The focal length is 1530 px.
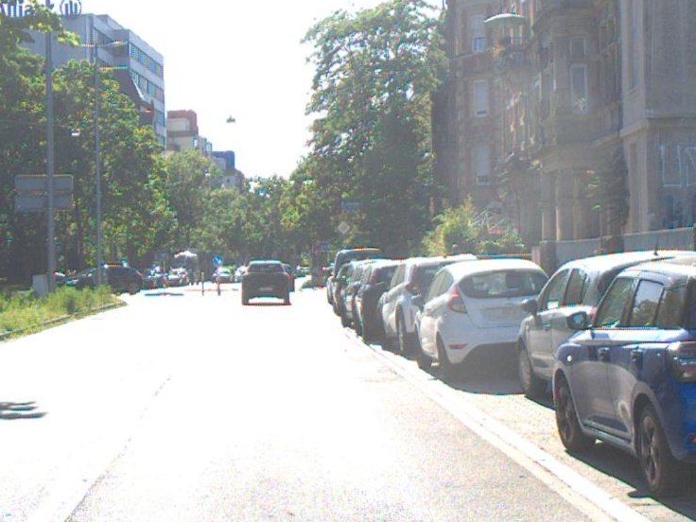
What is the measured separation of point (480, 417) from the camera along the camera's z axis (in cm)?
1497

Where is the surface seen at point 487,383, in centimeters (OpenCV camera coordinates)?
(168, 140, 1848)

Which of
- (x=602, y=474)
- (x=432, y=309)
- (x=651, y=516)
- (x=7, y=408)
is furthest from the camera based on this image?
(x=432, y=309)

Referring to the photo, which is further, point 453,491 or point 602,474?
point 602,474

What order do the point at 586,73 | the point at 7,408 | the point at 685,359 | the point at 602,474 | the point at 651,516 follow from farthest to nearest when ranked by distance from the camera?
the point at 586,73
the point at 7,408
the point at 602,474
the point at 685,359
the point at 651,516

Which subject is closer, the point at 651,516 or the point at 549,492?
the point at 651,516

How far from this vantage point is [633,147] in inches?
1569

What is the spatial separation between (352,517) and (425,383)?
10.0 m

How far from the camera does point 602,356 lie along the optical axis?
37.3 feet

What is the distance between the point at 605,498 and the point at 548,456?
1.99 metres

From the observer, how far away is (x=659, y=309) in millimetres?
10458

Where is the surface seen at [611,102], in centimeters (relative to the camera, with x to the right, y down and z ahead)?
(725, -416, 4243)

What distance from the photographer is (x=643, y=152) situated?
126 ft

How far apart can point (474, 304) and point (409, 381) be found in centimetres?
125

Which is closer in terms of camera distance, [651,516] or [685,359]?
[651,516]

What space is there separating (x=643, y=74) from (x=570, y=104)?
23.4ft

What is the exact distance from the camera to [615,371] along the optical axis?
440 inches

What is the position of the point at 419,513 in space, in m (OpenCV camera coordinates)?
(0.43, 1.45, 9.26)

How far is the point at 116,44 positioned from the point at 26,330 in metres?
25.6

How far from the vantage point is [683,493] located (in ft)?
33.0

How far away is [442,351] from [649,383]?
9.90 m

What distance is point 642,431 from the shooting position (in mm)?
10594

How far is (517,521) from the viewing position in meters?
8.93
